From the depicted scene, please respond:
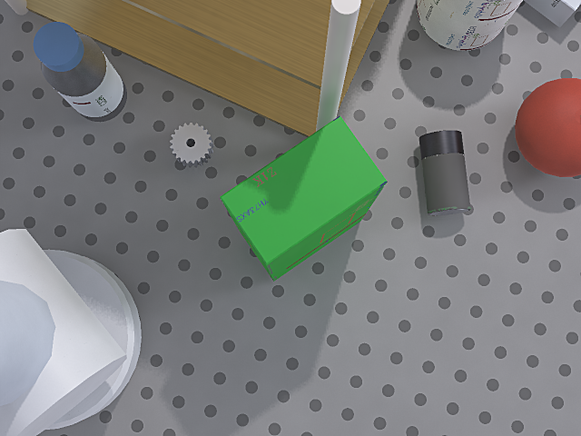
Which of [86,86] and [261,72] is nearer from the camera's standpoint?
[86,86]

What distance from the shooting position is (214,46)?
2.102 feet

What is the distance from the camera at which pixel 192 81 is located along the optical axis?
2.090ft

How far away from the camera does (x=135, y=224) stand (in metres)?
0.629

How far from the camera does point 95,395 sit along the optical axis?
577mm

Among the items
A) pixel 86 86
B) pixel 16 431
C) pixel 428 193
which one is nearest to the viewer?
pixel 16 431

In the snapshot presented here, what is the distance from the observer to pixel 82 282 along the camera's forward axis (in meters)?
0.588

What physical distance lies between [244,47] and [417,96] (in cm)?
19.7

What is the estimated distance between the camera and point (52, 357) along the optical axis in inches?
18.82

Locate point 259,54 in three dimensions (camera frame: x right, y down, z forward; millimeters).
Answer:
(-19, -101, 494)

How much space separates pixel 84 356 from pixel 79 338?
1.3 centimetres

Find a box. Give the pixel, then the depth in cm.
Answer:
(305, 198), 44.7 cm

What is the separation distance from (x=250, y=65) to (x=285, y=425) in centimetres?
28.4

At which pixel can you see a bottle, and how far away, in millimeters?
[80, 72], 543 millimeters

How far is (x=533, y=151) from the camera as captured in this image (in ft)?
1.932

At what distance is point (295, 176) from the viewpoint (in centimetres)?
44.9

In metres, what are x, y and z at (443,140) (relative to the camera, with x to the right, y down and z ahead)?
(0.116, -0.059, 0.603)

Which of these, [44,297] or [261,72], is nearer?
[44,297]

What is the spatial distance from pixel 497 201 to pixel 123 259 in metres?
0.300
